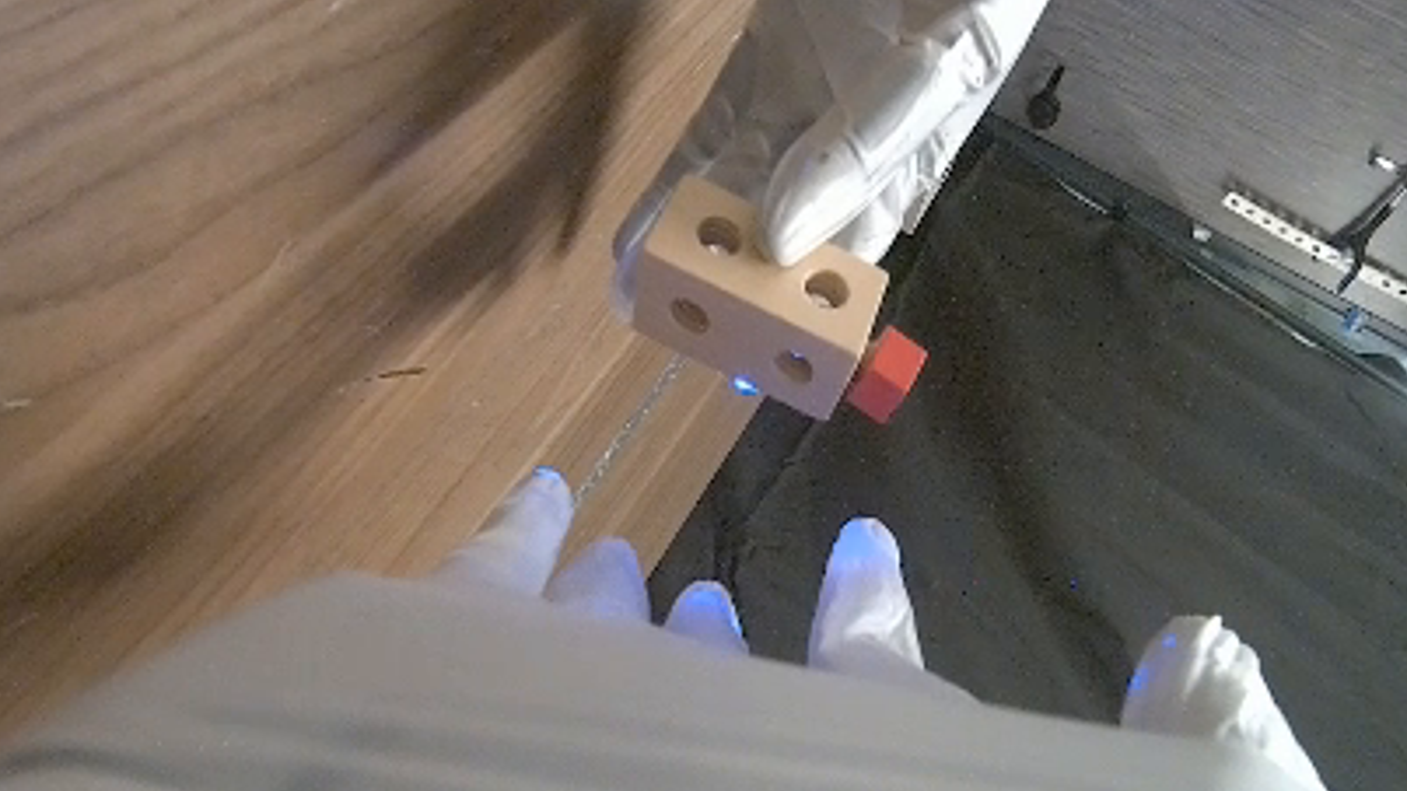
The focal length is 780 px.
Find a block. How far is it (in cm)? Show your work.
Pixel: (757, 292)
Opposite edges: (642, 241), (862, 351)
Size in the image = sqrt((862 - 642)^2 + (351 - 241)^2) = 246 px
Real size: about 6.3 cm
Distance = focal length * real size / size in the image = 780 * 6.3 / 246 = 20.0 cm
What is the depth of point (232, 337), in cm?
19.0
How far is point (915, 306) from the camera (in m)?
0.956
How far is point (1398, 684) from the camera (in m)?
0.854
